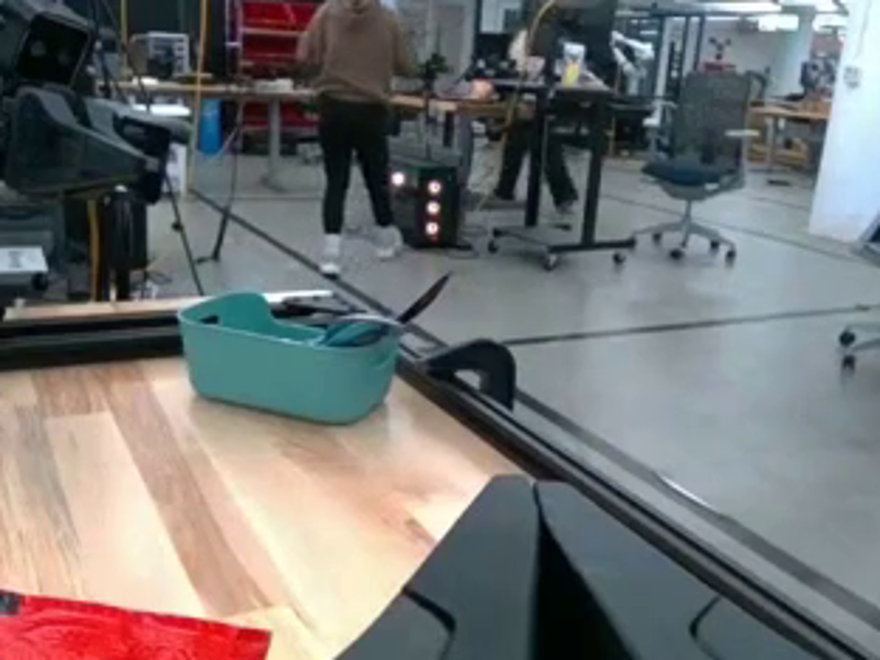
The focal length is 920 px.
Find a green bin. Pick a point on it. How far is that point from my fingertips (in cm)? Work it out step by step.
Where the fingertips would meet: at (535, 516), depth ≈ 10.9 cm
Green bin: at (258, 362), depth ≈ 64.4 cm
Forward = object depth − fingertip depth = 64.4 − 10.9 = 53.5 cm
Right of the fingertips ≈ -14.3 cm
Down from the fingertips ≈ -1.7 cm
Distance = √(forward² + right² + down²) = √(53.5² + (-14.3)² + (-1.7)²) = 55.4 cm
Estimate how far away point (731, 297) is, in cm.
495.4
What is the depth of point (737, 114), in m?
5.569
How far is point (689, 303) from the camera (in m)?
4.729
